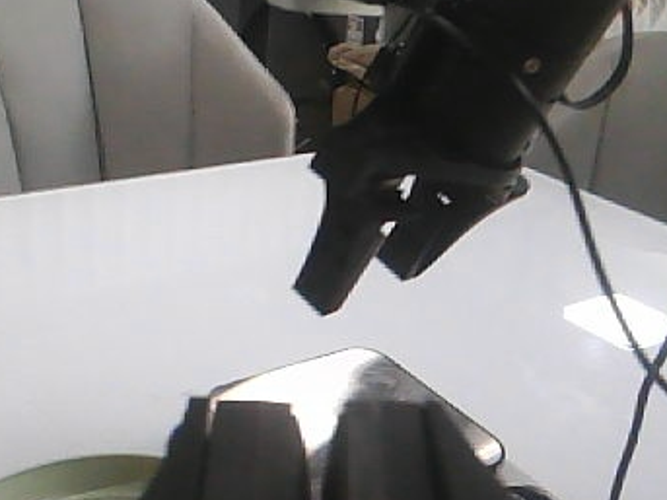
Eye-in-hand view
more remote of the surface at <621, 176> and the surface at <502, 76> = the surface at <621, 176>
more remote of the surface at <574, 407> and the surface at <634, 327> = the surface at <634, 327>
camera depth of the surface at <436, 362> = 711 mm
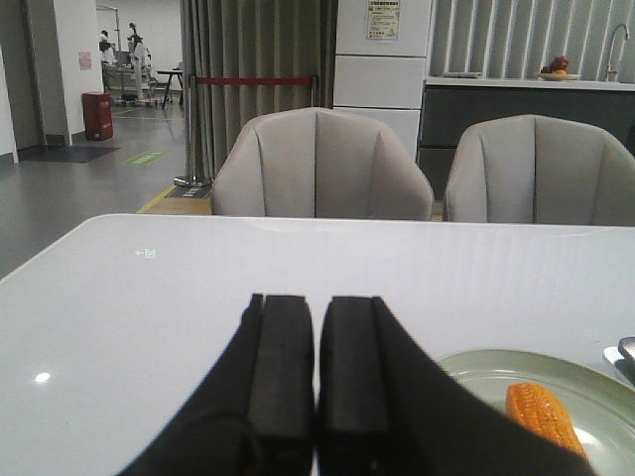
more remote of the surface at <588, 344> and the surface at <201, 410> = the surface at <588, 344>
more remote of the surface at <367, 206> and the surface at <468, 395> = the surface at <367, 206>
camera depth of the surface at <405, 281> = 646 mm
